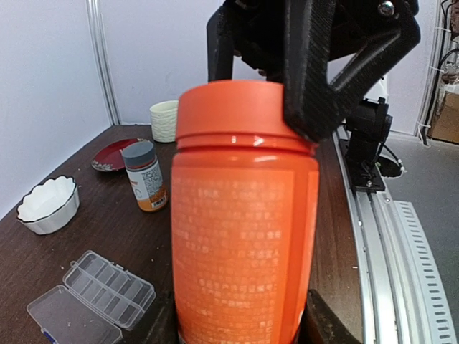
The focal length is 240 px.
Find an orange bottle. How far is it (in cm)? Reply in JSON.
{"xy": [246, 173], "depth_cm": 6.1}
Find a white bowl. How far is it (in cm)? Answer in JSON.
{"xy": [59, 191], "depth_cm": 40.9}
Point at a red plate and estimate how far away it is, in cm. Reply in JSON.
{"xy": [107, 160], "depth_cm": 52.8}
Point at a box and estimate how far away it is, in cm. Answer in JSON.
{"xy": [443, 121], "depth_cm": 52.0}
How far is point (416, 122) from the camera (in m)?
0.565
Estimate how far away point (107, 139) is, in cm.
65.8
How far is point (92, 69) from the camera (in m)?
0.649
